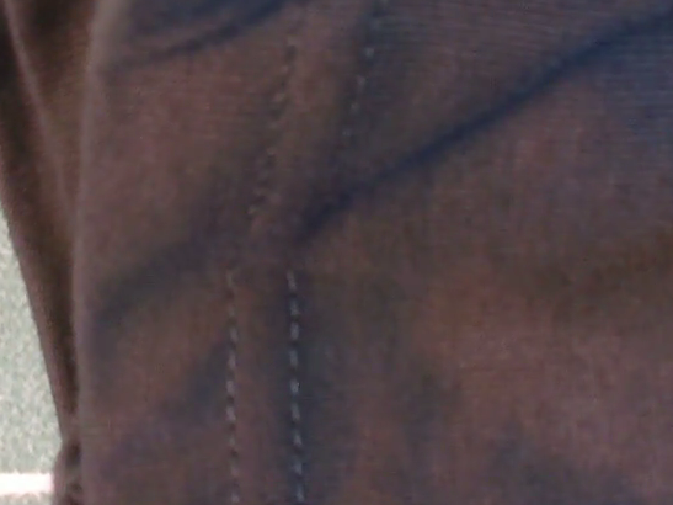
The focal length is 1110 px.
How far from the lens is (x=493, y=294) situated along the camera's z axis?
10.2 centimetres

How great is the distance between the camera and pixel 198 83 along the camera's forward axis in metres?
0.095

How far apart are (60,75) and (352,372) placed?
0.128 feet

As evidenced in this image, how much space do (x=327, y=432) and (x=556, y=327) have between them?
23 mm

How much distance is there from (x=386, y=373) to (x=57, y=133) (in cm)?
3.9

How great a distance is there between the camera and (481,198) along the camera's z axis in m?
0.102

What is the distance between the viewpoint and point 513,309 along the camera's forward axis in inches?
4.02

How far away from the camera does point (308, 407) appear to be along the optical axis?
10.0 cm

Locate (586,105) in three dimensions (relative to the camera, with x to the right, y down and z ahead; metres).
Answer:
(0.023, -0.013, 0.103)

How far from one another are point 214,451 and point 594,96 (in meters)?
0.048

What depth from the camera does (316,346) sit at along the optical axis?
0.329 feet

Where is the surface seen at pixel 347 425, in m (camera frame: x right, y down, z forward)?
(0.001, 0.016, 0.100)

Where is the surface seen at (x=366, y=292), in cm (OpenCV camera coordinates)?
(0.3, 0.4, 10.1)

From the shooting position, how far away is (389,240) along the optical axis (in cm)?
10.2

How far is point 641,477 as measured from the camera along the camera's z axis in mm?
104

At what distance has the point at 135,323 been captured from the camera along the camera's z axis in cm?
9.9
